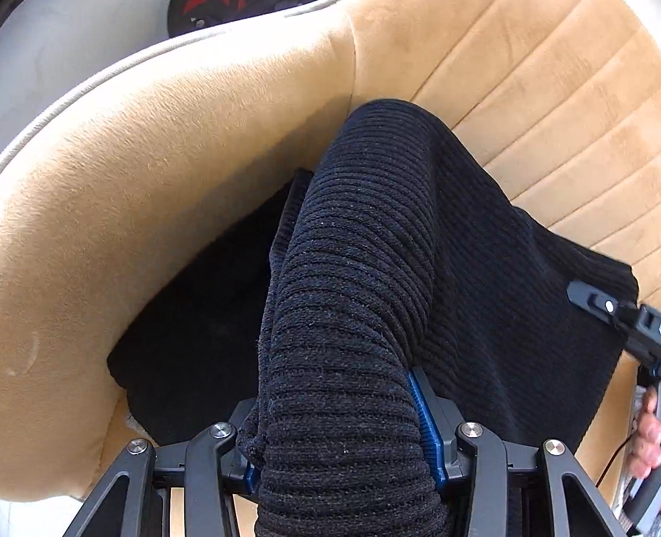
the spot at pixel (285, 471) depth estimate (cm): 4.6
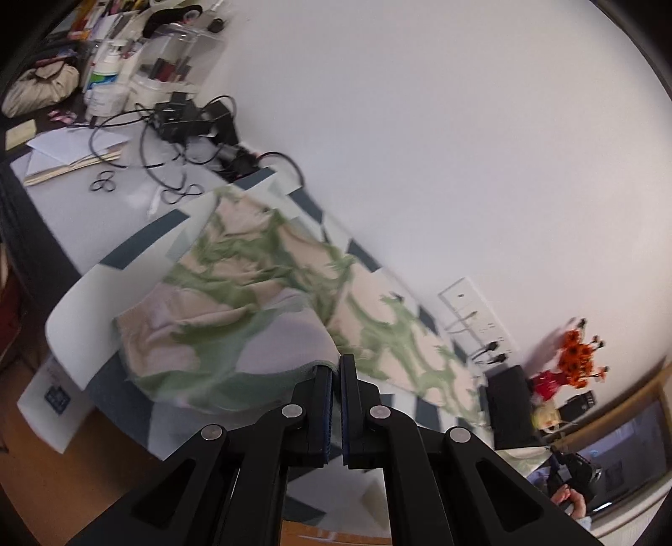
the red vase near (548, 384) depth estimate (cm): 59.2
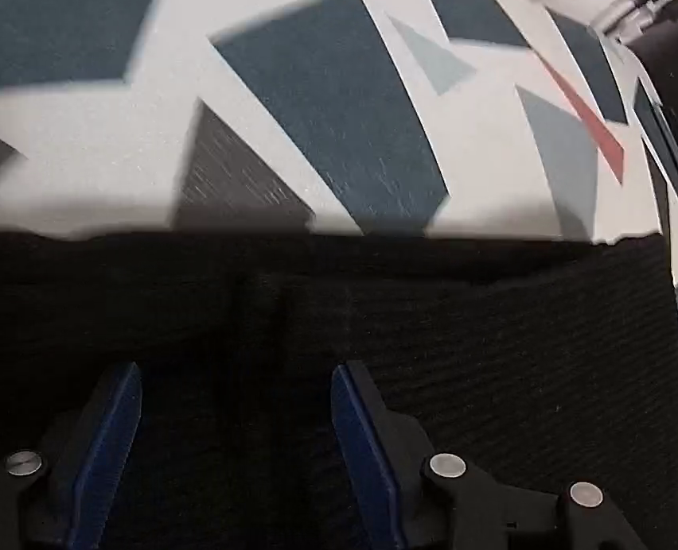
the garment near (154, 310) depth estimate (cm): 12.4
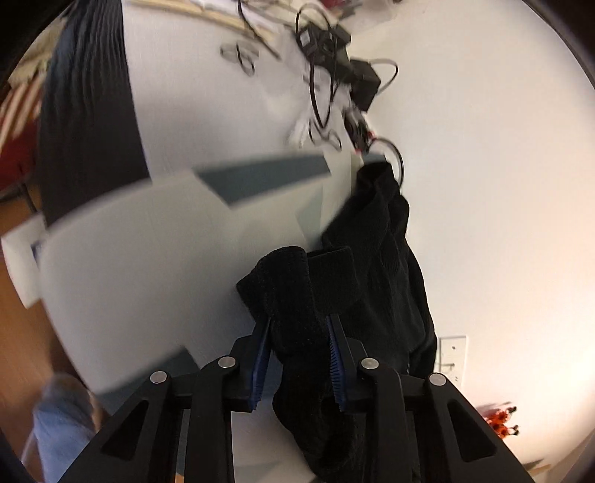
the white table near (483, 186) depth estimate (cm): 37.6
